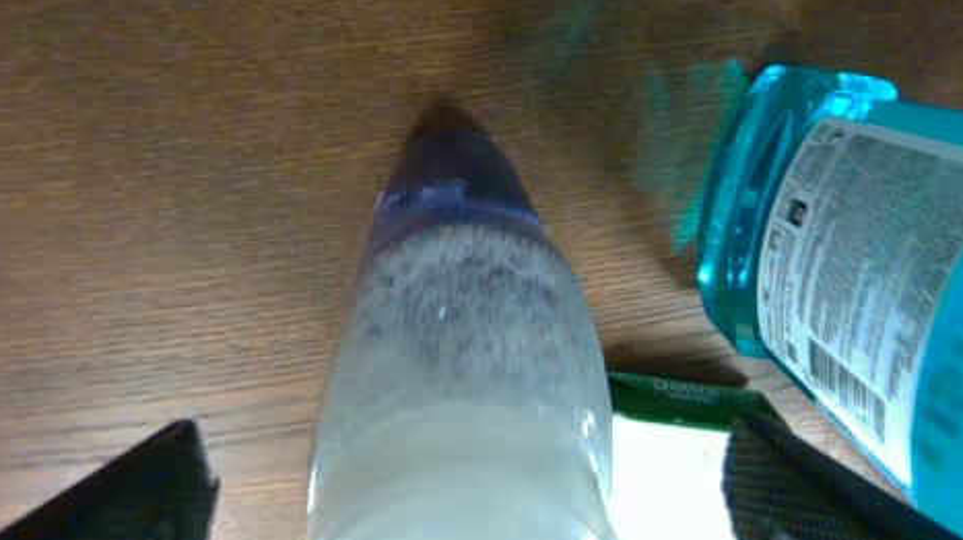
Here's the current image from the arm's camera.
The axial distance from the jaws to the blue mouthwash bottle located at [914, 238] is 0.03 m.
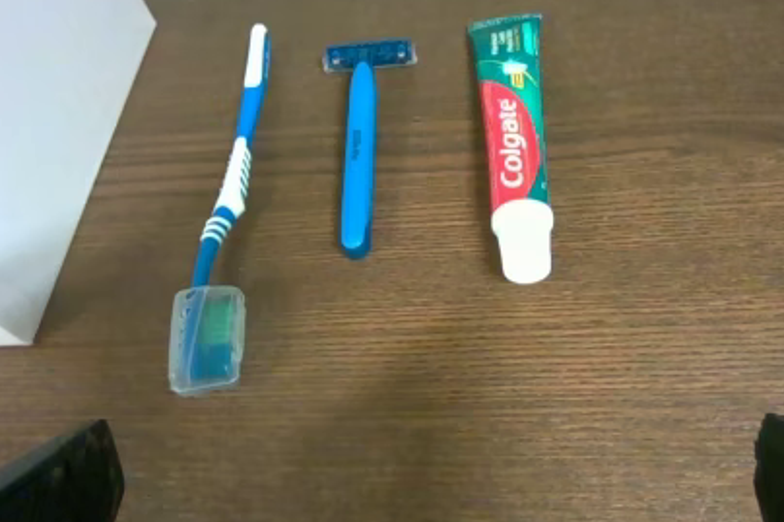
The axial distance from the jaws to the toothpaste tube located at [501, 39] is 0.22 m.
